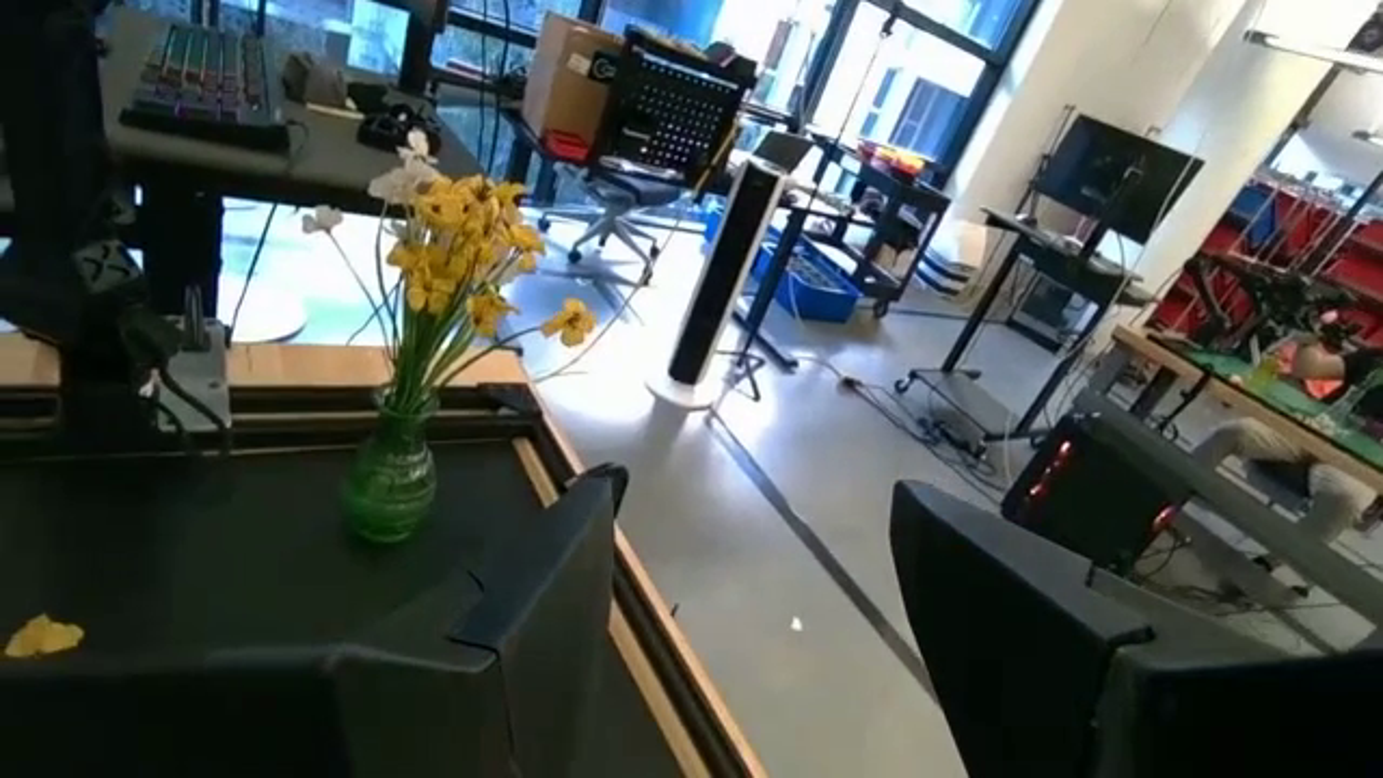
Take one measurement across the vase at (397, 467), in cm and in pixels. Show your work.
True size ≈ 6.4 cm
Edge pixels: (357, 454), (434, 480)
Apparent size = √((434 - 357)² + (480 - 454)²) = 81 px
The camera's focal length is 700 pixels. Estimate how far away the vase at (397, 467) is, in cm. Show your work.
Distance from the camera = focal length × true size / apparent size = 700 × 6.4 / 81 = 55.3 cm
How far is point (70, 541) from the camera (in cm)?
49.3
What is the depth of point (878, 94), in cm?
445.2
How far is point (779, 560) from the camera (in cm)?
217.0
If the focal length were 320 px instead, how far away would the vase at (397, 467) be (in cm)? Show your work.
Distance from the camera = focal length × true size / apparent size = 320 × 6.4 / 81 = 25.3 cm
